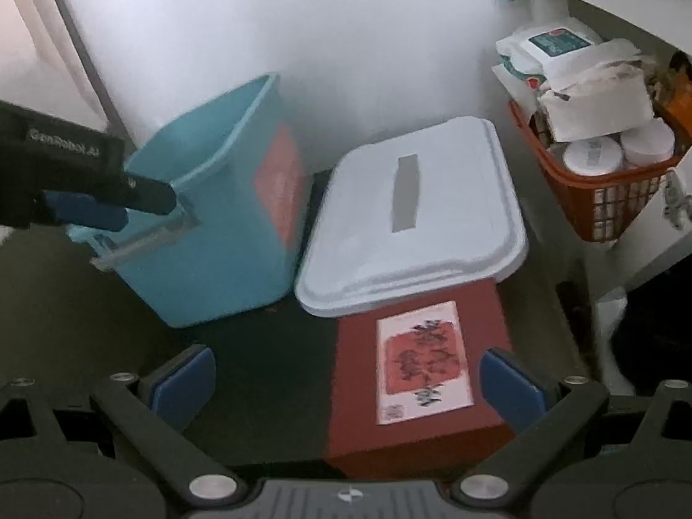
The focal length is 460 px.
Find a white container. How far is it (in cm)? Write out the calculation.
Location: (420, 211)
Opposite edges: (311, 237), (514, 191)
Size in the image = √((514 - 311)² + (237 - 191)²) = 208 px
Actual size ≈ 19.7 cm
Distance from the camera = focal length · actual size / size in the image = 460 · 19.7 / 208 = 43.6 cm
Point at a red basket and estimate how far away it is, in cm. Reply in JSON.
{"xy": [599, 205], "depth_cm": 35.0}
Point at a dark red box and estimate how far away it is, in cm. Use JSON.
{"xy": [434, 446], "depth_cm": 22.0}
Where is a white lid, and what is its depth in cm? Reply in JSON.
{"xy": [599, 154], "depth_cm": 33.7}
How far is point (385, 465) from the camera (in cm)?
23.2
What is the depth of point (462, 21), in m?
0.532
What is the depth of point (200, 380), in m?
0.109
